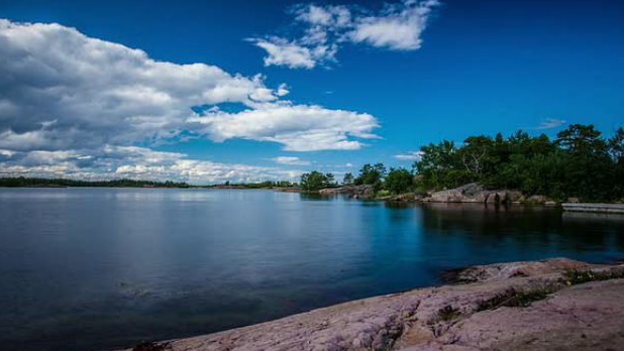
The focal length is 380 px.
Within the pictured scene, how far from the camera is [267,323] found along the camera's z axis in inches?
486

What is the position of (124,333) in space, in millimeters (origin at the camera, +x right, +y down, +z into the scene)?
(-6816, 5761, 13568)

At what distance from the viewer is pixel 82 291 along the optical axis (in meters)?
18.9

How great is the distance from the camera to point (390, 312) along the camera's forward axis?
1067cm

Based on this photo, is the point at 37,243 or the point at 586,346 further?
the point at 37,243

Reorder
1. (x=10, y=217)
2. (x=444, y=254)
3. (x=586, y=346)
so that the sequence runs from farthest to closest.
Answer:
(x=10, y=217) → (x=444, y=254) → (x=586, y=346)

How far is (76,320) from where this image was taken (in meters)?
14.9

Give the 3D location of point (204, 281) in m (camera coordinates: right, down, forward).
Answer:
(-6.07, 6.02, 21.10)

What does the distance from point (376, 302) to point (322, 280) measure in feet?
28.4

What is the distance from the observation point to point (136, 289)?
63.4 feet

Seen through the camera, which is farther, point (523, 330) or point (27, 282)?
point (27, 282)

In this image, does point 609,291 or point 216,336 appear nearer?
point 609,291

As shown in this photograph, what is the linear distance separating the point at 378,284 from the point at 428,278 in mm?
3401

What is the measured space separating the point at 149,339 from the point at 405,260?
1932cm

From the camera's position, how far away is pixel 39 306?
16.6 meters

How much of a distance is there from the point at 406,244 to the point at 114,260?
2458cm

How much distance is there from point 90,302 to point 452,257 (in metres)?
23.7

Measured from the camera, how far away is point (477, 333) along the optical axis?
777cm

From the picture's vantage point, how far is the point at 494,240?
119 ft

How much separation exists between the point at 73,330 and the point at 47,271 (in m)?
11.9

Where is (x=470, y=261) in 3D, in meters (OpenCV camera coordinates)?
(11.22, 6.14, 26.70)

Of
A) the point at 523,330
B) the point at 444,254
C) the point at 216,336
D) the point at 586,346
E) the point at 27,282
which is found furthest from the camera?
the point at 444,254

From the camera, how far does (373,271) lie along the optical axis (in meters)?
24.1
